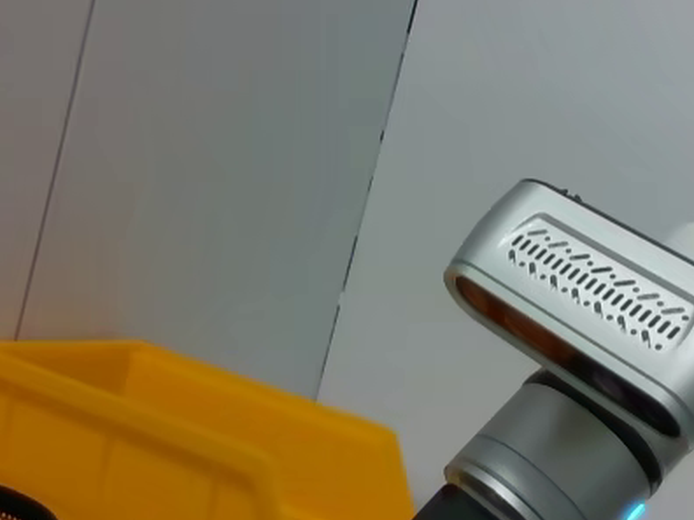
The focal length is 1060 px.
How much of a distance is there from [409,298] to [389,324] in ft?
0.094

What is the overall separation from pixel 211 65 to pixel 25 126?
0.162 meters

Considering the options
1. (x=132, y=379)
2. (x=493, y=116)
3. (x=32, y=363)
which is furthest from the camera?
(x=493, y=116)

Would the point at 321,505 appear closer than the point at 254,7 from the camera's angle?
Yes

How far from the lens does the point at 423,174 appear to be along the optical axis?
0.916 metres

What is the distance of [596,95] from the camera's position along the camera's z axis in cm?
86.6

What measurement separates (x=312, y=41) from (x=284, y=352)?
0.821 feet

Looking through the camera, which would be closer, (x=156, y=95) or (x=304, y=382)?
(x=156, y=95)

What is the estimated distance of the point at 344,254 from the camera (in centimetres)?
91.7

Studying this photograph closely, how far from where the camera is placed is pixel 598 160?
0.863 metres

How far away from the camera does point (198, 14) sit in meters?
0.648

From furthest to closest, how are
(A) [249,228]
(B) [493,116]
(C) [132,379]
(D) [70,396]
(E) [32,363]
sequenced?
(B) [493,116], (A) [249,228], (C) [132,379], (E) [32,363], (D) [70,396]

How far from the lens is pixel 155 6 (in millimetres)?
609

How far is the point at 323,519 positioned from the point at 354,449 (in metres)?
0.044

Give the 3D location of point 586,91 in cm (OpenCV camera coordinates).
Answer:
(19.3, -13.6, 86.9)

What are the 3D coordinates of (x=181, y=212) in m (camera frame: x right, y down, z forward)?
(-0.106, -0.030, 0.681)

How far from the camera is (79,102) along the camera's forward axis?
0.571 metres

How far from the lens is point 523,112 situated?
2.908ft

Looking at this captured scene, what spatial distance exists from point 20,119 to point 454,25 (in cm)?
47.1

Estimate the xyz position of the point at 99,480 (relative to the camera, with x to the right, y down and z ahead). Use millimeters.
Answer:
(-117, 104, 503)

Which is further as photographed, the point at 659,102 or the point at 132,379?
the point at 659,102

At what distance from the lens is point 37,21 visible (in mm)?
530

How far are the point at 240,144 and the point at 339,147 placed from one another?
0.152 metres
